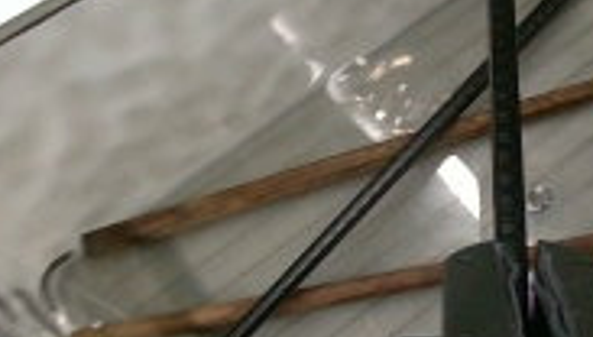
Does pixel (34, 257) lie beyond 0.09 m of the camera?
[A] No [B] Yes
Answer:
B
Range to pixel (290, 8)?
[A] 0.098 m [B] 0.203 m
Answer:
B
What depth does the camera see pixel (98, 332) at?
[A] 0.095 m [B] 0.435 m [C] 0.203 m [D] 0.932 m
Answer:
C
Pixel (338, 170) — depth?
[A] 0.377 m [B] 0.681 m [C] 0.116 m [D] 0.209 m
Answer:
D
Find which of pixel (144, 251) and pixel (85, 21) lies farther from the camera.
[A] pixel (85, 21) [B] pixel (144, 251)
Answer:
B
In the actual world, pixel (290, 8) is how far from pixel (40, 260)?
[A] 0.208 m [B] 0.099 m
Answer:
B
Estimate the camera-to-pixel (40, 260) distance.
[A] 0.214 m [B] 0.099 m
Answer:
A
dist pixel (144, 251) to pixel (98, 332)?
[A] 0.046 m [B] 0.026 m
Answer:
B
